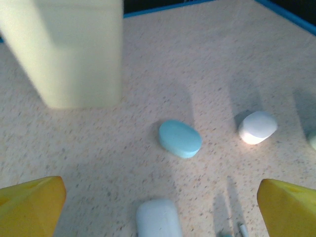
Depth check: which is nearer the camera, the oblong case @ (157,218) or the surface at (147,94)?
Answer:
the oblong case @ (157,218)
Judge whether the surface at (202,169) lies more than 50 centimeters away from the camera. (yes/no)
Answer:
no
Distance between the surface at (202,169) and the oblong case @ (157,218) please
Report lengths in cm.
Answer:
around 9.0 centimeters
